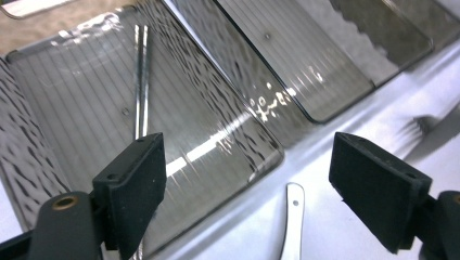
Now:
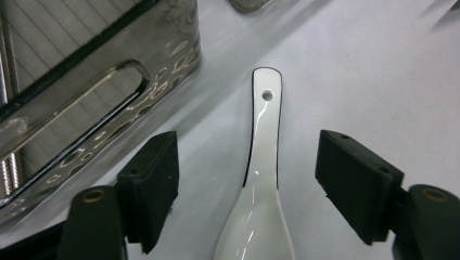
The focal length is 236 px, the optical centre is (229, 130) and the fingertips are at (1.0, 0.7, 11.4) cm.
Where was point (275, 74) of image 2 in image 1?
[299, 188]
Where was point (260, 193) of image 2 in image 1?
out of view
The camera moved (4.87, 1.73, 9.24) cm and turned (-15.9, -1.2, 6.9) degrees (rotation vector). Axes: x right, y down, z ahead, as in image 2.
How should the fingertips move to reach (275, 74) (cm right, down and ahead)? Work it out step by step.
Match in image 1: (299, 188)
Lens distortion: small
Corrected for the turn = (299, 188) rotated by (15.9, 1.2, -6.9) degrees = (305, 113)
Disparity in y = 113 − 74 = 39 px
Pixels from centre = 113 − 130 = -17 px
Depth = (focal length × move down − pixels from centre × move ahead) ÷ disparity = (236 × 1.73 − (-17) × 9.24) ÷ 39 = (408.28 − (-157.08)) ÷ 39 = 565.36 ÷ 39 = 14.5 cm
Right of the camera = (x − centre x) × depth ÷ focal length = (275 − 229) × 14.5 ÷ 236 = 2.8 cm
Down from the camera = (y − centre y) × depth ÷ focal length = (74 − 130) × 14.5 ÷ 236 = -3.4 cm
From the fingertips = (right, down, depth) − fingertips = (2.8, -3.4, 14.5) − (1.0, 0.7, 11.4) = (1.8, -4.1, 3.1) cm
Between the fingers? no
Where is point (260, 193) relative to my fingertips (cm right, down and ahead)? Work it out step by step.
Match in image 1: out of view, so can't triangulate
Depth ≈ 13.1 cm
Right of the camera = (x − centre x) × depth ÷ focal length = (260 − 229) × 13.1 ÷ 236 = 1.7 cm
Down from the camera = (y − centre y) × depth ÷ focal length = (193 − 130) × 13.1 ÷ 236 = 3.5 cm
From the fingertips = (right, down, depth) − fingertips = (1.7, 3.5, 13.1) − (1.0, 0.7, 11.4) = (0.7, 2.8, 1.7) cm
Between the fingers? no
